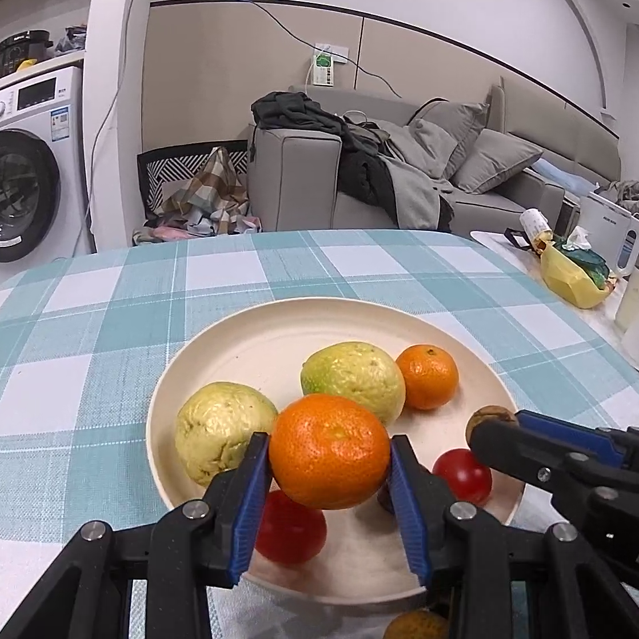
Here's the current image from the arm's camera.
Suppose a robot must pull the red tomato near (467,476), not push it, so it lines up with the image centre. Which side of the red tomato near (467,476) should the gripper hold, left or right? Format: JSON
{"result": "left"}
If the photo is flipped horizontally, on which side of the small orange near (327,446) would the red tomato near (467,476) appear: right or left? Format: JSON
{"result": "left"}
